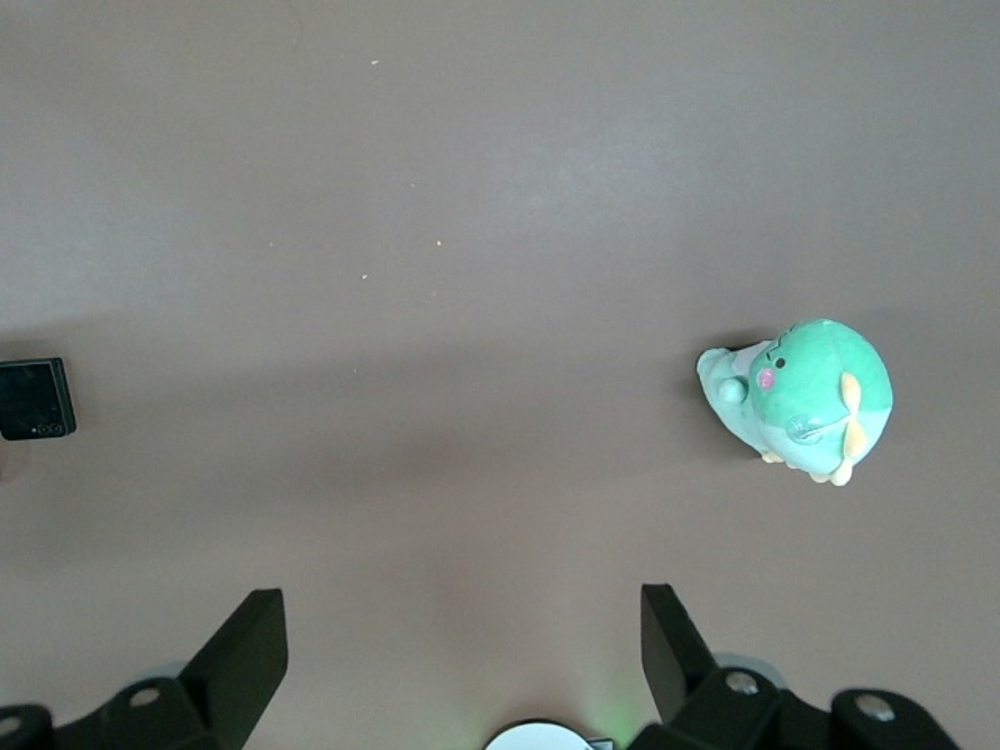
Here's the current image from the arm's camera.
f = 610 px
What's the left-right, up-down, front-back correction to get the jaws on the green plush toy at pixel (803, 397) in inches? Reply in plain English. Along the gripper's own axes, the green plush toy at pixel (803, 397) is offset from the fingertips by 9.5 in to the right, 0.4 in up and 11.7 in forward.
